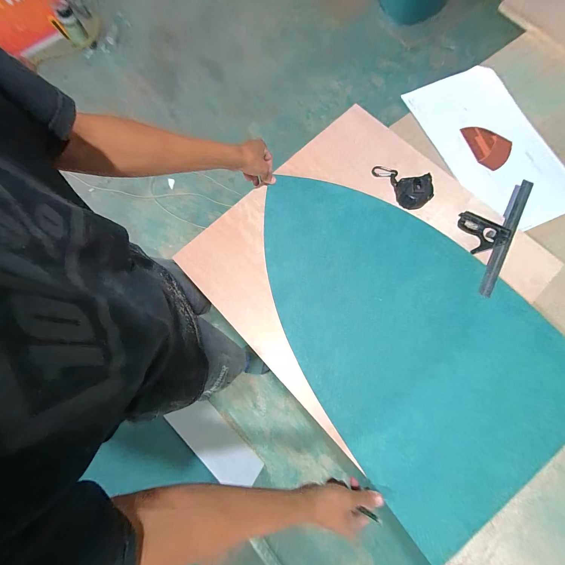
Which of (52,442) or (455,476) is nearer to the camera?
(52,442)

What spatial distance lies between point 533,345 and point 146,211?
5.489ft

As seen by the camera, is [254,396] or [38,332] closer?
[38,332]

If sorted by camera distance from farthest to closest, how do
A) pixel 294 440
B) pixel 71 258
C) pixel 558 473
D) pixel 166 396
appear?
pixel 294 440, pixel 558 473, pixel 166 396, pixel 71 258

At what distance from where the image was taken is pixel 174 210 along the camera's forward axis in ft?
4.964

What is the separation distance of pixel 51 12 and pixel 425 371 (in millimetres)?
2881

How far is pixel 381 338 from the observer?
1.711 ft

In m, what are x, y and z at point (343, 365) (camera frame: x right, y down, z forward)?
(0.120, 0.164, 0.516)

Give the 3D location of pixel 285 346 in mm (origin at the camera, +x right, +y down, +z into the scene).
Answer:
(6, 128, 527)

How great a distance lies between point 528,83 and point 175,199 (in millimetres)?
1528

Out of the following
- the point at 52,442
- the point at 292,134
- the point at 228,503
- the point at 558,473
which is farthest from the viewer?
the point at 292,134

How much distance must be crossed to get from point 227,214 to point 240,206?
0.116 ft

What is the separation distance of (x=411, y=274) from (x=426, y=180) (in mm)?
209

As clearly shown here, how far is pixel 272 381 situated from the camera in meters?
1.279

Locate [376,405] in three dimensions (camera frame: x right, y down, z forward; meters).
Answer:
(0.178, 0.233, 0.495)

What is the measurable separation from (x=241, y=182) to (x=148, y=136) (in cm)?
121.0

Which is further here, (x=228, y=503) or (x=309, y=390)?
(x=309, y=390)

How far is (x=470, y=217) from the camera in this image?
1.881 ft

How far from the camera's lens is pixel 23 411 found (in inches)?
7.29

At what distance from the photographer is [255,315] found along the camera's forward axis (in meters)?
0.548

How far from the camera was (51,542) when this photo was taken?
19.5 centimetres

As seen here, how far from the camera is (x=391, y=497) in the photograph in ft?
1.499

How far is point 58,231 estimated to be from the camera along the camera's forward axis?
25.7cm
